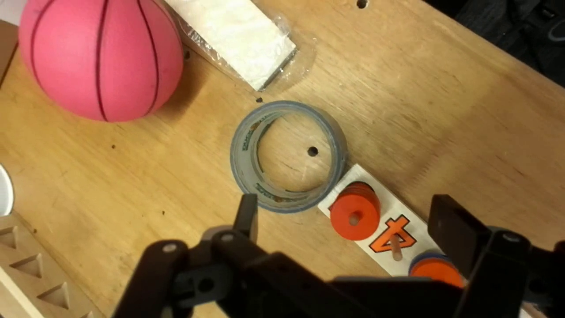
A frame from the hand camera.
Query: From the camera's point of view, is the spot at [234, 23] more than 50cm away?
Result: No
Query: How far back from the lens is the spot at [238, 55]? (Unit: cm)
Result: 28.8cm from the camera.
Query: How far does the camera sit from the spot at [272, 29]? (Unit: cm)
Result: About 27.4cm from the camera.
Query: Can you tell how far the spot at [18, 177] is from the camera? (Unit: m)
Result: 0.407m or so.
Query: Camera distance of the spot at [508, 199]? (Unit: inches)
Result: Somewhere near 10.2in.
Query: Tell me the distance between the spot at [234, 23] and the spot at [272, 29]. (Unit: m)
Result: Roughly 0.034m in a straight line.
